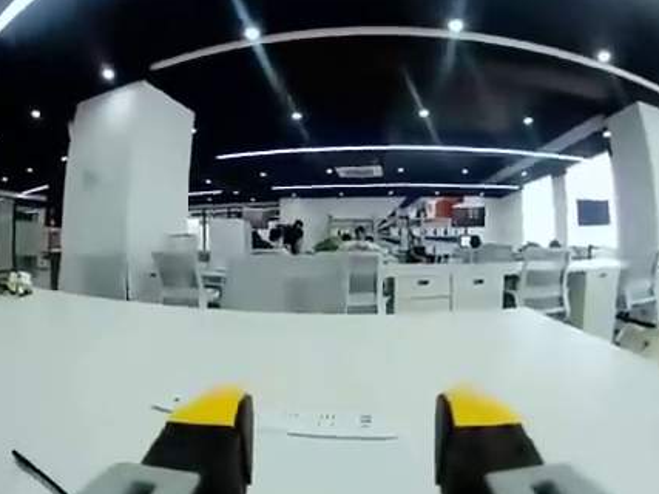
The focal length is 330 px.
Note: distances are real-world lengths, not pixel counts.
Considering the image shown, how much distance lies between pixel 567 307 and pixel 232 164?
16.573ft

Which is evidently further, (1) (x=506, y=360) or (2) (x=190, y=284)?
(2) (x=190, y=284)

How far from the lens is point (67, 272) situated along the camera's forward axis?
7.731 ft

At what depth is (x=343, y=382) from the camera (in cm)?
43.8

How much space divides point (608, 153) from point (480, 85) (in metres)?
3.188

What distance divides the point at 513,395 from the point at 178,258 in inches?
95.50

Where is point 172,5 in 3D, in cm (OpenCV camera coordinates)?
(-136.0, -202.6, 193.7)

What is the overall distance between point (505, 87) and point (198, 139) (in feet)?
14.884

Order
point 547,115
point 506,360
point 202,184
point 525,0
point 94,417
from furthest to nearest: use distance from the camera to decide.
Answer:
point 202,184 > point 547,115 > point 525,0 > point 506,360 > point 94,417

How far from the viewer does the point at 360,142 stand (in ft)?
15.202

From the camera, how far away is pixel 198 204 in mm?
5137

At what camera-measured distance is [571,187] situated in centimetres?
492.2

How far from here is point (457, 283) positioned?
2105mm

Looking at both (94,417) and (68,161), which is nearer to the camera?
(94,417)

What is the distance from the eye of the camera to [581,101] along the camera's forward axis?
9.763 ft

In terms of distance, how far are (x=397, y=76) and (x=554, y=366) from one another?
11.829 feet

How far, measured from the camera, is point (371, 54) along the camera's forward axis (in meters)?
2.900

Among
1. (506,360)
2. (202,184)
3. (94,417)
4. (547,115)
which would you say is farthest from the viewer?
(202,184)

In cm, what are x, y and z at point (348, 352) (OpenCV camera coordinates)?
(3.3, 19.4, 57.2)

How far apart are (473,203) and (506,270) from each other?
10.370 feet

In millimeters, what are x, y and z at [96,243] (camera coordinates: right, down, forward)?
(-2124, -21, 2406)

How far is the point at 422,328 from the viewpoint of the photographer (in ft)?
2.374

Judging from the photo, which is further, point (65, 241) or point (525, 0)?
point (65, 241)
